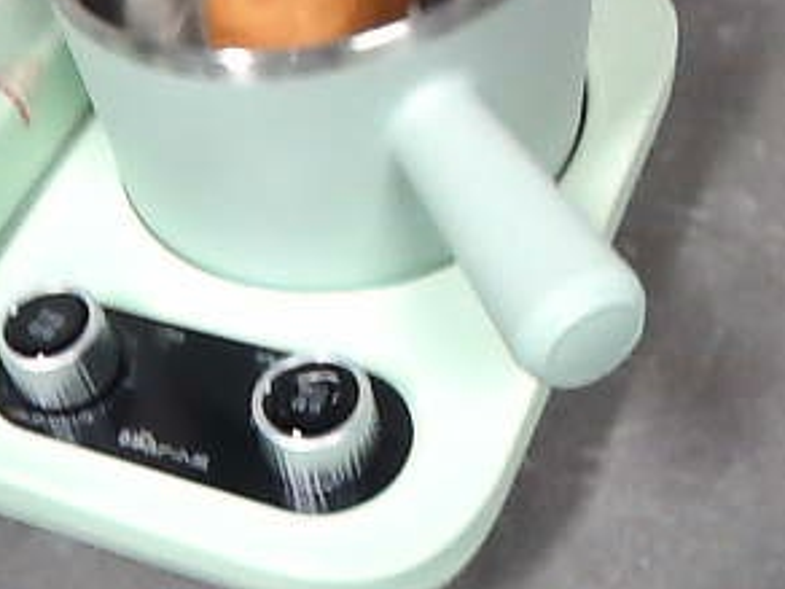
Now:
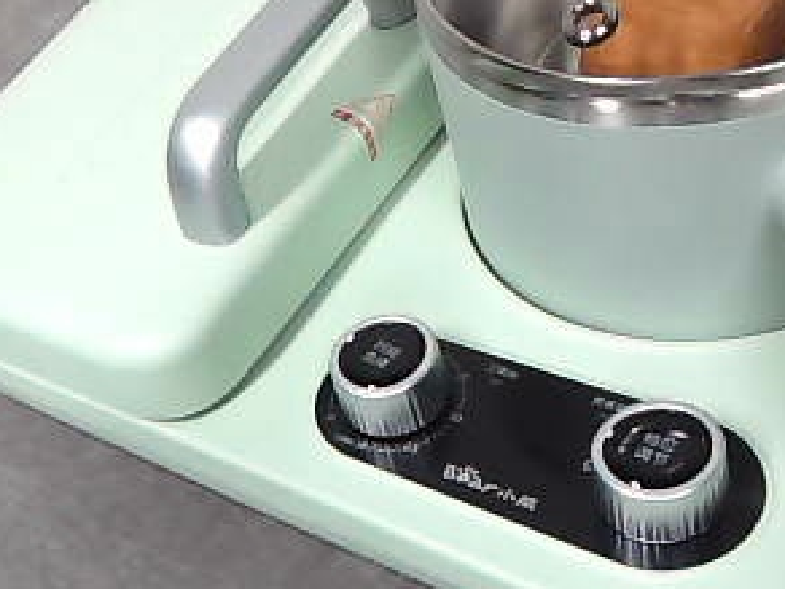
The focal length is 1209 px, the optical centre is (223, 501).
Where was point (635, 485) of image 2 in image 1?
[295, 436]
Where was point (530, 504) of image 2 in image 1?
[203, 463]
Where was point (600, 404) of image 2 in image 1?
[261, 360]
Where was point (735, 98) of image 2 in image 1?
[348, 50]
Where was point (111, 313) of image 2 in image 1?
out of view
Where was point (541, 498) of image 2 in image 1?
[213, 457]
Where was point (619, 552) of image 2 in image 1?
[288, 502]
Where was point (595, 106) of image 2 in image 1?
[222, 63]
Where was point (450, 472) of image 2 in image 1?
[125, 438]
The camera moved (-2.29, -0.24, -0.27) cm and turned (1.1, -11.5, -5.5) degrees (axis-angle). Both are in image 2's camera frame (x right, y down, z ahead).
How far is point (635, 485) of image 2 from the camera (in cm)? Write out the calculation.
In image 1: (295, 436)
Lens distortion: small
Without the rotation = (295, 436) rotated by (-1.1, 11.5, 5.5) degrees = (549, 477)
Shift in x = 549 − 635 = -86 px
Pixels from centre = 549 − 223 = 326 px
Depth = (focal length × move right − pixels from centre × move ahead) / shift = (1209 × (-2.29) − 326 × (-0.27)) / (-86) = (-2768.61 − (-88.02)) / (-86) = -2680.59 / (-86) = 31.2 cm
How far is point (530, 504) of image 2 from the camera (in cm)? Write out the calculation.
In image 1: (203, 463)
Lens distortion: small
Without the rotation = (203, 463) rotated by (-1.1, 11.5, 5.5) degrees = (451, 496)
Shift in x = 451 − 530 = -79 px
Pixels from centre = 451 − 223 = 228 px
Depth = (focal length × move right − pixels from centre × move ahead) / shift = (1209 × (-2.29) − 228 × (-0.27)) / (-79) = (-2768.61 − (-61.56)) / (-79) = -2707.05 / (-79) = 34.3 cm
